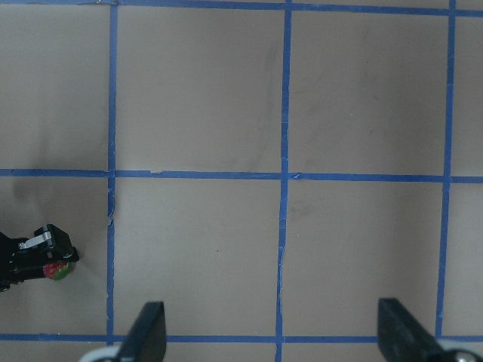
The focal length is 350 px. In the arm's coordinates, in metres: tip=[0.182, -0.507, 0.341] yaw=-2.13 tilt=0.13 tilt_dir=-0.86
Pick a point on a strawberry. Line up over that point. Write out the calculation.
Strawberry: at (56, 271)
Going straight down, the gripper lands at: (245, 227)
Gap right in the image: about -0.257 m
Gap up in the image: about -0.050 m
Image right, in the arm's axes = (cos(yaw), sin(yaw)) = (cos(-2.13), sin(-2.13)) = (-0.531, -0.848)
Image up, in the arm's axes = (-sin(yaw), cos(yaw)) = (0.848, -0.531)
Move = gap right * image right + gap up * image up = -0.257 * (-0.531, -0.848) + (-0.050) * (0.848, -0.531) = (0.094, 0.244) m
Target = tip + move = (0.182, -0.507) + (0.094, 0.244) = (0.276, -0.263) m
Distance to move = sqrt(0.094^2 + 0.244^2) = 0.261 m
Lined up before the move (within 0.02 m)? 0.261 >= 0.02, so no
